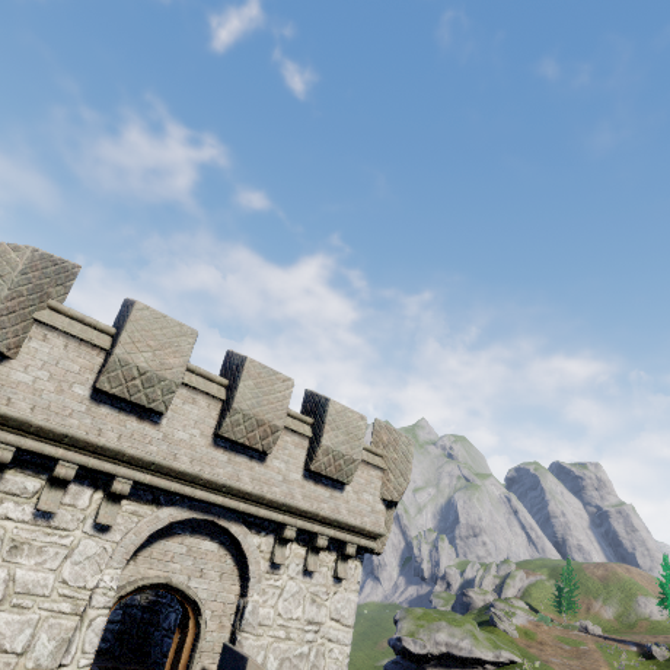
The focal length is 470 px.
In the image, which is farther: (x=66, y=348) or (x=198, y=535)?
(x=198, y=535)

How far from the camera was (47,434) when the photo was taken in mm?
7795

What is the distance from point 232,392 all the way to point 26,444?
380cm

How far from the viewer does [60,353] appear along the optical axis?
27.1ft

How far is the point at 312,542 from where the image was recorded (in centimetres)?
1104

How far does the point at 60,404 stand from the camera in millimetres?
8028

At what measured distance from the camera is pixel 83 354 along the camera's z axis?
850 centimetres

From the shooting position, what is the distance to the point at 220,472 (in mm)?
9638

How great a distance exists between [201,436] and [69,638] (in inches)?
159

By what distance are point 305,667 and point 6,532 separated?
7.04 metres

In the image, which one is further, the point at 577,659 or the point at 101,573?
the point at 577,659

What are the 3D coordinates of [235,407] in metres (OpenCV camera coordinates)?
(-2.11, 1.58, 9.71)

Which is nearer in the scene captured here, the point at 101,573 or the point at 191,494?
the point at 101,573

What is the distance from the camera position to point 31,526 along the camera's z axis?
25.1ft

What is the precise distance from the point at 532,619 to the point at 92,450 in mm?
73018

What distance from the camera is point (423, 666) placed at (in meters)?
48.6

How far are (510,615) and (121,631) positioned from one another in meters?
61.2

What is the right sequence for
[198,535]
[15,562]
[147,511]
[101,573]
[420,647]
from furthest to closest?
[420,647]
[198,535]
[147,511]
[101,573]
[15,562]

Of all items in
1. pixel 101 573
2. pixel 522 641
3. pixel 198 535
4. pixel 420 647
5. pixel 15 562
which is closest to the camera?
pixel 15 562

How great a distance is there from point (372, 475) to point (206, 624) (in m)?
5.35

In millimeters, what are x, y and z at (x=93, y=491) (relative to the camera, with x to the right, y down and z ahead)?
(-4468, 2950, 8413)

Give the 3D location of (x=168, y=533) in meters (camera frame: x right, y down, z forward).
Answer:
(-3.49, 4.21, 9.44)

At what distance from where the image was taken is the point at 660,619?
68515mm
